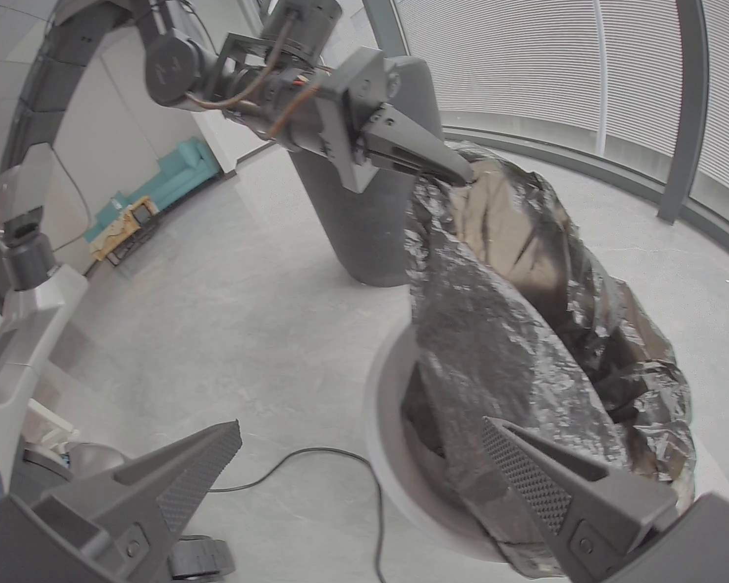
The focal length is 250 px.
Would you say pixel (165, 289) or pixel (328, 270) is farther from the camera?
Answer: pixel (165, 289)
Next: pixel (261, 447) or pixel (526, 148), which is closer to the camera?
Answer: pixel (261, 447)
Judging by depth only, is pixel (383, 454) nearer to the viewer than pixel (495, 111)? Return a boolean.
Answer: true
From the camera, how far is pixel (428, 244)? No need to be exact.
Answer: around 14 cm
